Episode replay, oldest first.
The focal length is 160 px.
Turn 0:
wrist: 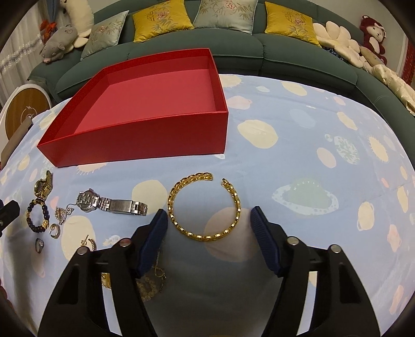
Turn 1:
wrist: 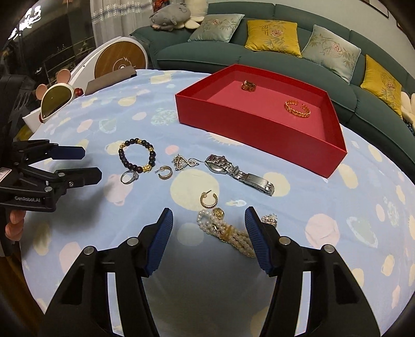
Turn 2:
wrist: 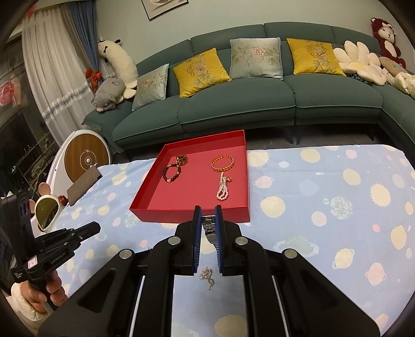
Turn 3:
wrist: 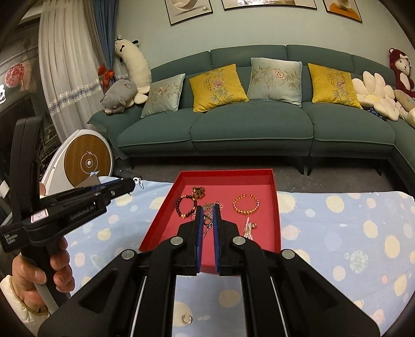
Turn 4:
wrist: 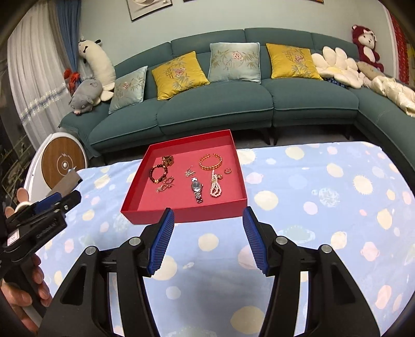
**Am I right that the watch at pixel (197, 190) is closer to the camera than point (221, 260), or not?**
no

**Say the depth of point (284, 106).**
77.8 centimeters

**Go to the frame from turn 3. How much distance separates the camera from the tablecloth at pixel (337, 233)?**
22.0 centimeters

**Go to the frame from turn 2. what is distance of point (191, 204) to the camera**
33.2 centimeters

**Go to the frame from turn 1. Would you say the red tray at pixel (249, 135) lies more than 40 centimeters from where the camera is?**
no

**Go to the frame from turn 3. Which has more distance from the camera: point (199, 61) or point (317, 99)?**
point (199, 61)

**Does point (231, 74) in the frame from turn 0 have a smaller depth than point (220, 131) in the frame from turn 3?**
yes

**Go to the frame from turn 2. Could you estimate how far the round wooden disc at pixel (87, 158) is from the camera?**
102.4 centimeters

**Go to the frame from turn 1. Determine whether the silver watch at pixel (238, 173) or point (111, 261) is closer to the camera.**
point (111, 261)

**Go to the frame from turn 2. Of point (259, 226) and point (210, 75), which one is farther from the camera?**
point (210, 75)

